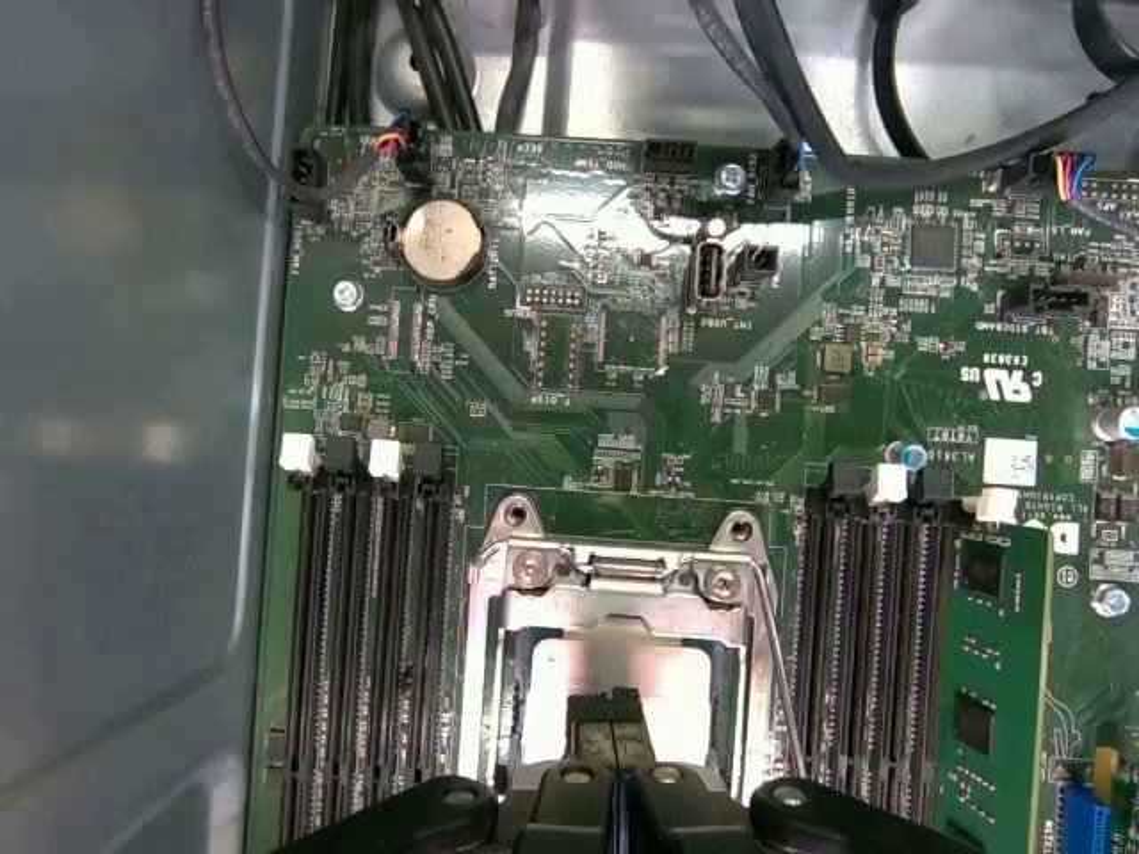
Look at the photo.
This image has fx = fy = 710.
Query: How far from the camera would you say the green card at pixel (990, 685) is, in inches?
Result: 6.0 in
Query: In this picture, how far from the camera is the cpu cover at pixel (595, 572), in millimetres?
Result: 170 mm
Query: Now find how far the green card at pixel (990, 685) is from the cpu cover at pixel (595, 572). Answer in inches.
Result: 3.5 in
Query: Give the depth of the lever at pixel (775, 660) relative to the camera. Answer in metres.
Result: 0.172 m
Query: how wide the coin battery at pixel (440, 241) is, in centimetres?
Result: 2.0 cm
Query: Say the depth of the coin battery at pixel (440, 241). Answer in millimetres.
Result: 172 mm
